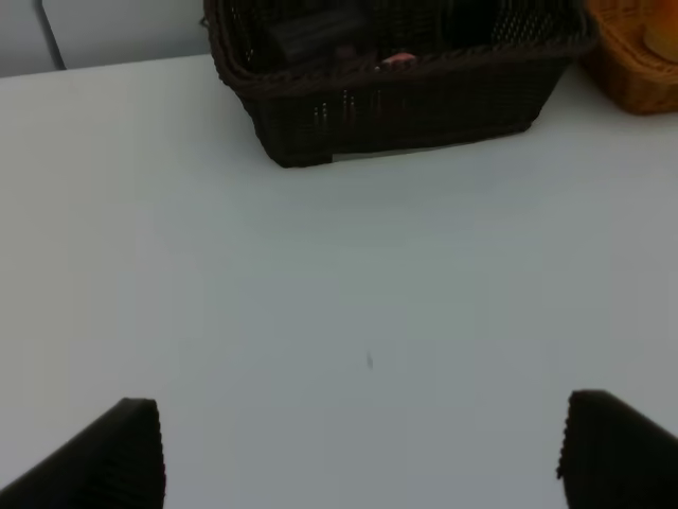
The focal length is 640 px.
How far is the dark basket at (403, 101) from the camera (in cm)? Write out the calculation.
Real span ≈ 26.5 cm
Opposite edges: (225, 83), (556, 83)
Apparent span = 556 − 225 = 331 px
Depth = focal length × real span ÷ apparent span = 640 × 26.5 ÷ 331 = 51.2 cm
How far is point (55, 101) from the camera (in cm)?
61.8
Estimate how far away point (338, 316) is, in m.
0.456
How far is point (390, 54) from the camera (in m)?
0.674
